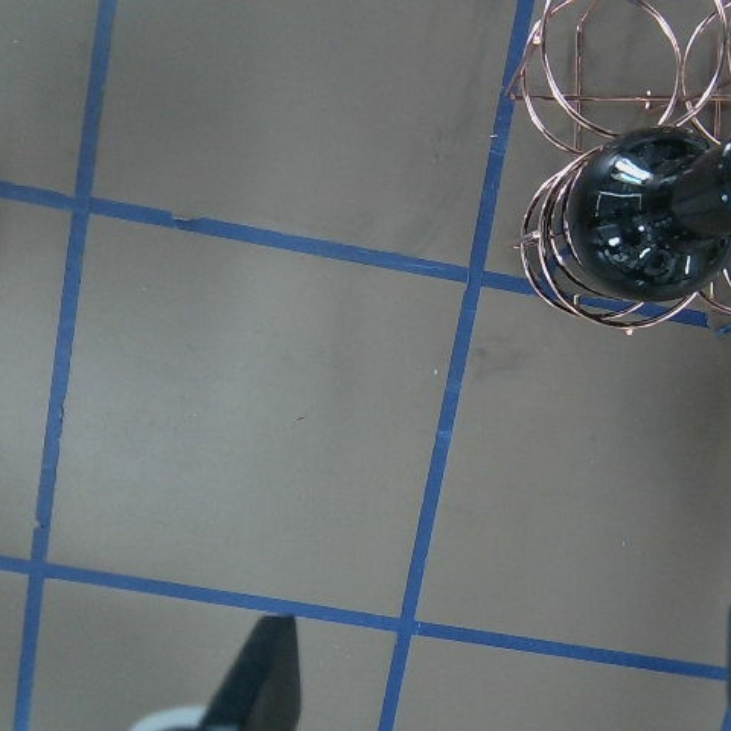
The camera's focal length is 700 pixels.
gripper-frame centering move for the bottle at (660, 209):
right: 0.062 m, up: 0.106 m
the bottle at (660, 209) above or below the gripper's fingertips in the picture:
above
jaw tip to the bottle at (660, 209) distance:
0.162 m
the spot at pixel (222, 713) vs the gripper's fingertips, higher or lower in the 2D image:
lower
